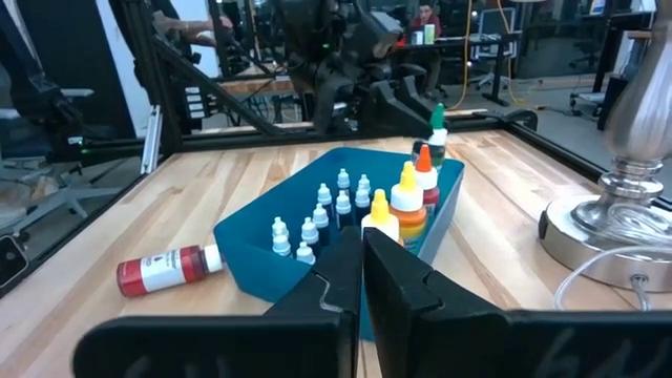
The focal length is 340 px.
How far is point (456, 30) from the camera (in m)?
3.490
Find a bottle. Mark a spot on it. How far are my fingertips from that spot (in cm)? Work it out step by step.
Where the fingertips would meet: at (368, 247), depth ~ 10.9 cm
Bottle: at (183, 266), depth ~ 32.8 cm
Ahead = object depth - fingertip depth = 32.8 - 10.9 = 21.9 cm
Right of the fingertips ~ -15.6 cm
Down from the fingertips ~ 5.6 cm
Total distance = sqrt(ahead**2 + right**2 + down**2) = sqrt(21.9**2 + (-15.6)**2 + 5.6**2) = 27.5 cm
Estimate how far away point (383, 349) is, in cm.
8.2
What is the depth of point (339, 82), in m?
0.330
